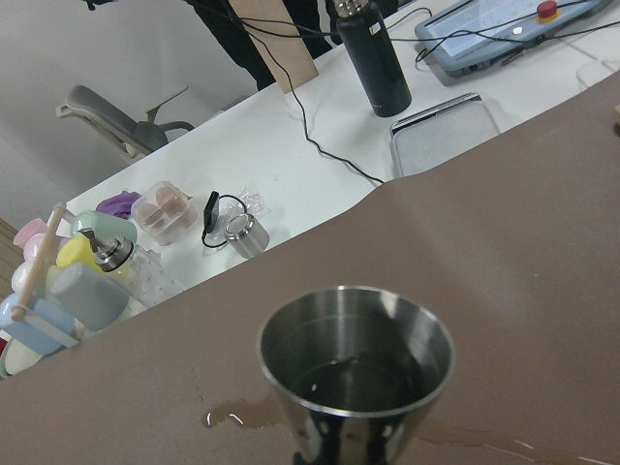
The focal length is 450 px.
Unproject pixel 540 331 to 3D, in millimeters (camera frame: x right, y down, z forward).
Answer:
(173, 73, 339)

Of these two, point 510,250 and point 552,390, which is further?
point 510,250

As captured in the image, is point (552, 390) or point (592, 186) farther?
point (592, 186)

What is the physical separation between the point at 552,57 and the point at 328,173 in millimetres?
393

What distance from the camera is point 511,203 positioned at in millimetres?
426

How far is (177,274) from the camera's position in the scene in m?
0.778

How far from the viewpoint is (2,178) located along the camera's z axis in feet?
7.730

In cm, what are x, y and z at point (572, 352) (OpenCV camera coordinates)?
(18.6, 8.3, 32.0)

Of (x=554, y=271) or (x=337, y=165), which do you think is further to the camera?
(x=337, y=165)

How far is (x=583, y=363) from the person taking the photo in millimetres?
312

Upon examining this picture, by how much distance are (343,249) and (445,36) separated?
21.75 inches

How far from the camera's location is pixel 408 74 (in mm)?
857

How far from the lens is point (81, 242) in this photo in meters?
0.659

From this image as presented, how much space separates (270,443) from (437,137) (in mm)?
465

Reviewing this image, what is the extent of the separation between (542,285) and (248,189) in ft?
1.950

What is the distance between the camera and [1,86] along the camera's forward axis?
2077 mm

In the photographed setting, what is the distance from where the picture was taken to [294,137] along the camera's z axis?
2.964 feet

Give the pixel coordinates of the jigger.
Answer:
(356,357)
